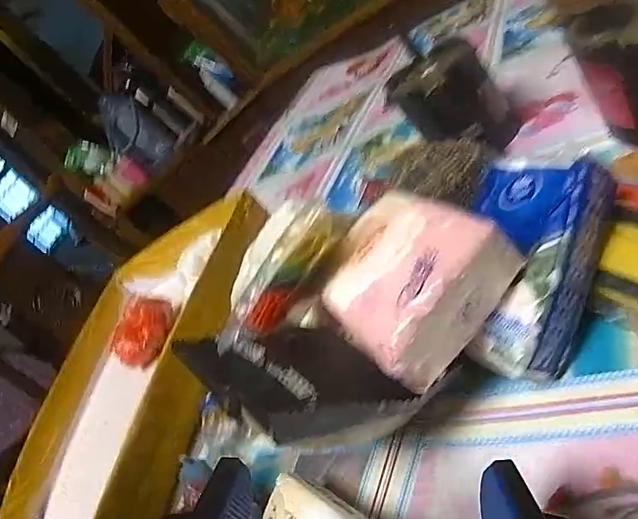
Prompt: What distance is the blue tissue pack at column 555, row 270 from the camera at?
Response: About 5.6 inches.

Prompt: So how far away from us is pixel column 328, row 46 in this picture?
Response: About 56.0 inches.

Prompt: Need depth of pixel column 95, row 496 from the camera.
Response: About 13.3 inches.

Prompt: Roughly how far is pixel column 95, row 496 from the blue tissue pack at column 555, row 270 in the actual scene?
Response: About 14.2 inches.

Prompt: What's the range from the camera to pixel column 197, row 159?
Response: About 67.3 inches.

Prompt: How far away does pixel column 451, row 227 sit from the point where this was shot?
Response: About 6.3 inches.

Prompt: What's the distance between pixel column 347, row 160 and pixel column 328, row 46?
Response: About 44.2 inches.

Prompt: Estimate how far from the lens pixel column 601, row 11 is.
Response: About 7.4 inches.

